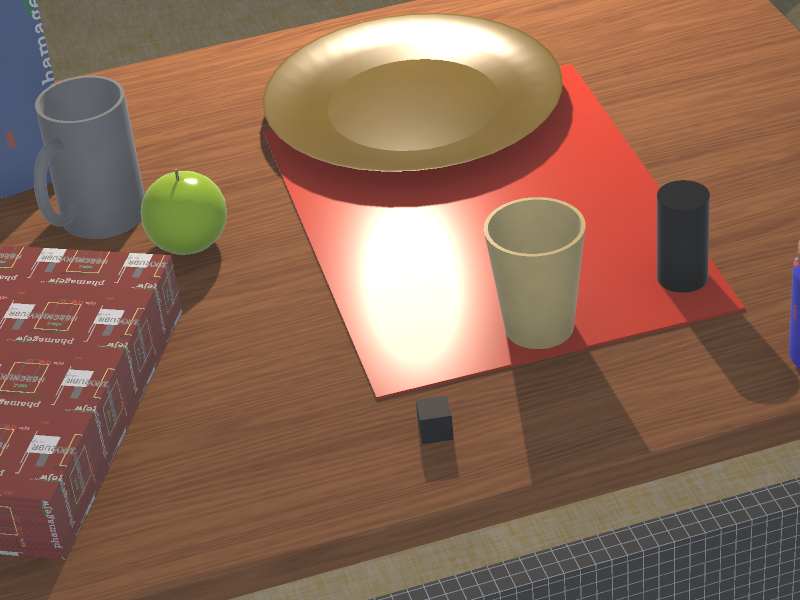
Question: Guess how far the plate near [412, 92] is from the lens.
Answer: about 5.7 feet

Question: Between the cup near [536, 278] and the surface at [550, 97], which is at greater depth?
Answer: the surface at [550, 97]

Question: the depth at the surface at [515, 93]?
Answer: about 5.6 feet

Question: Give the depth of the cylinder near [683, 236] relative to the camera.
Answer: about 4.7 feet

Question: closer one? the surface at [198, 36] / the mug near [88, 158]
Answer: the mug near [88, 158]

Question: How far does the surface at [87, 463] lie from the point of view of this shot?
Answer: about 4.4 feet

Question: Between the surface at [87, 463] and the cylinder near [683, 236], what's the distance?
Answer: about 1.5 feet

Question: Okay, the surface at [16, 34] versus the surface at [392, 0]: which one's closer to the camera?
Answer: the surface at [16, 34]

